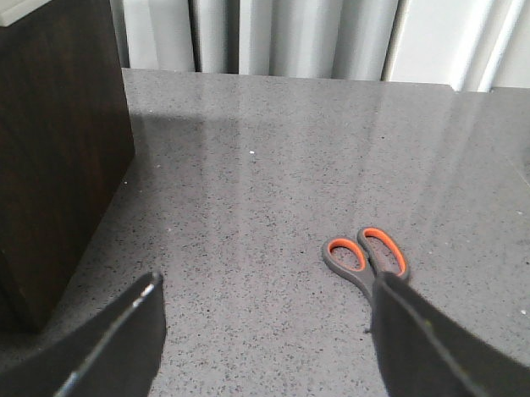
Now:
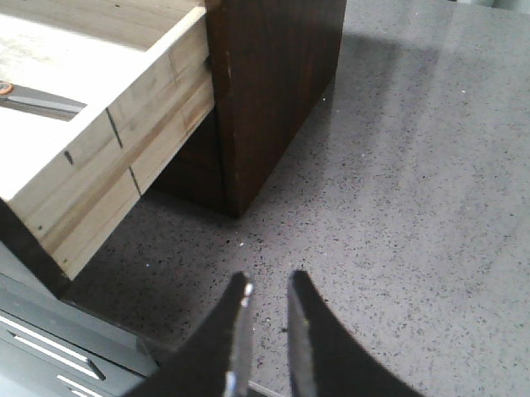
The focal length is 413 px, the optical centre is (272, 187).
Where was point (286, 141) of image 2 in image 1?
[86, 235]
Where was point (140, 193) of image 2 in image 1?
out of view
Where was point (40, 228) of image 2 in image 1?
out of view
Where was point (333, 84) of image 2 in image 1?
[133, 165]
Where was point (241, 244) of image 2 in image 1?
hidden
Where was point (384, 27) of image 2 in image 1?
[177, 104]
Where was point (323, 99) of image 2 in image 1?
[125, 182]
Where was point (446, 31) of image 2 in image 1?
[232, 101]
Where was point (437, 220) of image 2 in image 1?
[243, 274]
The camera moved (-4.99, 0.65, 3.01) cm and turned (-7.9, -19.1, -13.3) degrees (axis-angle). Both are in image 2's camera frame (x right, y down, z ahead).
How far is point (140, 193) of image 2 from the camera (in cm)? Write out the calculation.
In image 1: out of view, so can't triangulate
Depth by eye ~ 22.2 cm
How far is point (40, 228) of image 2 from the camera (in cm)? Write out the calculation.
In image 1: out of view, so can't triangulate
Depth by eye ~ 16.5 cm
